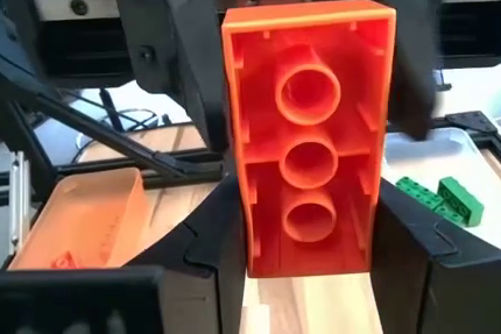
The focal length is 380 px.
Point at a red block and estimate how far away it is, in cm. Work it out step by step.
Pixel: (308, 50)
Opposite edges: (233, 143), (384, 134)
Size in pixels = sqrt((384 - 233)**2 + (143 - 134)**2) = 151 px
Actual size ~ 3.3 cm
Depth = focal length * actual size / size in pixels = 380 * 3.3 / 151 = 8.3 cm
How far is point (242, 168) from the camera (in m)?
0.08
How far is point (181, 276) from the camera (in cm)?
4.9
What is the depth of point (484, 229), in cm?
48.0
